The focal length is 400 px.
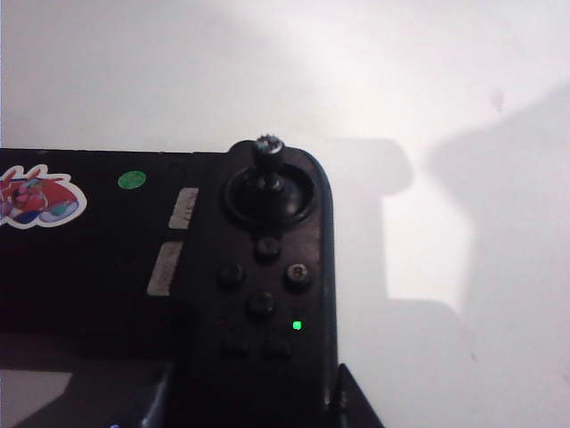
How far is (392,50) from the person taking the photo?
248mm

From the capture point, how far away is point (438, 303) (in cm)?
15.3

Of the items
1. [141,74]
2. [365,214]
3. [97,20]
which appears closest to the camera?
[365,214]

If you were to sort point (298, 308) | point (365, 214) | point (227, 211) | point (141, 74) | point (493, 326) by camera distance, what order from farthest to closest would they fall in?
point (141, 74) → point (365, 214) → point (493, 326) → point (227, 211) → point (298, 308)

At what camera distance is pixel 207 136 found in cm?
20.6

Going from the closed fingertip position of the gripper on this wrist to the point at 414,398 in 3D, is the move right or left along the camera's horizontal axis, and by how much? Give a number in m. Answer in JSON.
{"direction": "right", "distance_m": 0.050}

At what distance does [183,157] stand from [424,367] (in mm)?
118

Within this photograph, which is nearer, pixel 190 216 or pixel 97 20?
pixel 190 216

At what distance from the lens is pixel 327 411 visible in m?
0.090

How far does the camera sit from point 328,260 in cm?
11.5

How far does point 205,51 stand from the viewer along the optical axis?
25.0 centimetres

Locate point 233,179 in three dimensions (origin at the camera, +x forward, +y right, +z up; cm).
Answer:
(13.3, -1.9, 1.1)

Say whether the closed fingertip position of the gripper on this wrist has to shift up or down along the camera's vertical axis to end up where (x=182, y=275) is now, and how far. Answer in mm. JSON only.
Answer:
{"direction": "up", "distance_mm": 20}

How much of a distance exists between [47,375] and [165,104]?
14.2 centimetres

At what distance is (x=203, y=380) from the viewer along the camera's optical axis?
3.76 inches

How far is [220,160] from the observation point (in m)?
0.146

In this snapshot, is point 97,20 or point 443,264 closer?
point 443,264

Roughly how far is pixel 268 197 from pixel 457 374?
0.088m

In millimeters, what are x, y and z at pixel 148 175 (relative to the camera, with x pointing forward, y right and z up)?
(155, -54, 14)

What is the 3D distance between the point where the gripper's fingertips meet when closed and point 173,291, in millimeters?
32

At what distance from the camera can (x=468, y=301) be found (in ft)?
0.502

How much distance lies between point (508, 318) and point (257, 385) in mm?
103

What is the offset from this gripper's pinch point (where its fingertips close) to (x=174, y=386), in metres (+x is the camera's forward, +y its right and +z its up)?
(0.000, -0.018, -0.004)

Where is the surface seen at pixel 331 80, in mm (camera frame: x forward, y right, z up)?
(232, 24, 75)

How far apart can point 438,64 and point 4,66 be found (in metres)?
0.259

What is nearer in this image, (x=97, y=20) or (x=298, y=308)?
(x=298, y=308)

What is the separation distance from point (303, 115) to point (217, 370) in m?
0.150
